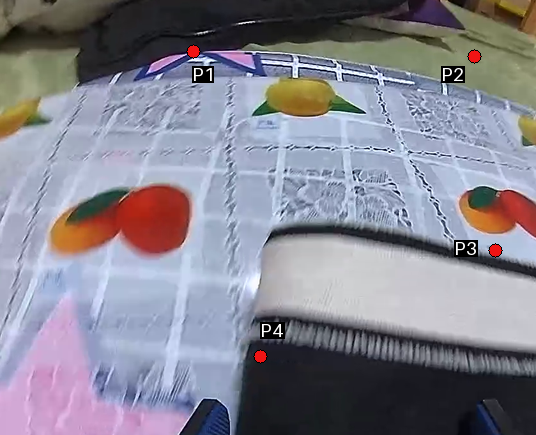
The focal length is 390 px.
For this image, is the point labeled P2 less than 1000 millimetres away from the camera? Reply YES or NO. YES
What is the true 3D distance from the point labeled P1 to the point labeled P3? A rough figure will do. 336 millimetres
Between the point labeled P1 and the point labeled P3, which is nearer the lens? the point labeled P3
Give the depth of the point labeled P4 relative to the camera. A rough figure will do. 113 millimetres
